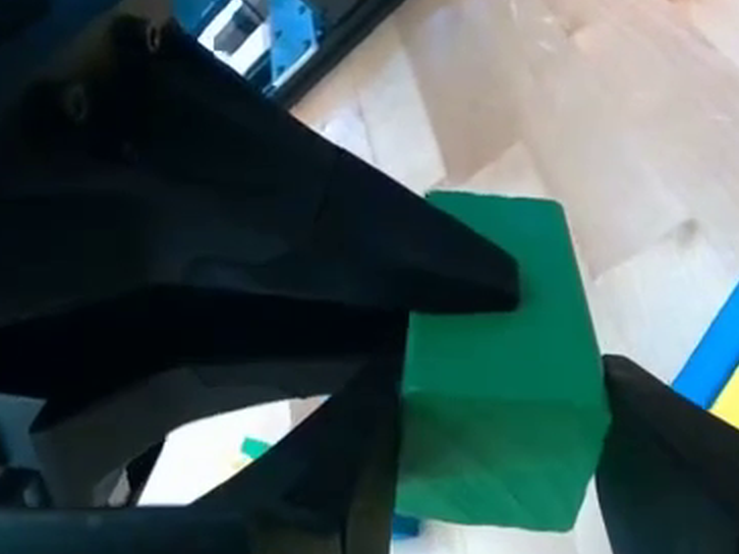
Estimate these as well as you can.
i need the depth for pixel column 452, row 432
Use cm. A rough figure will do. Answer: 9
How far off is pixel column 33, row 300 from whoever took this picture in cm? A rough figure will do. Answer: 10
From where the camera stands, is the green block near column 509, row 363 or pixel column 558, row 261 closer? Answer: green block near column 509, row 363
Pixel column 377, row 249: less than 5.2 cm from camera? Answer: No.
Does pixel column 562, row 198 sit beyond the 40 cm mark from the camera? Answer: No.
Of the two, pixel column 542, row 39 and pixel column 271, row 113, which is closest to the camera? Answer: pixel column 271, row 113
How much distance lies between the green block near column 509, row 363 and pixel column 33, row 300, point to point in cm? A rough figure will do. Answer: 7
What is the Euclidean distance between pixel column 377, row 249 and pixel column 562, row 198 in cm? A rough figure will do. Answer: 22
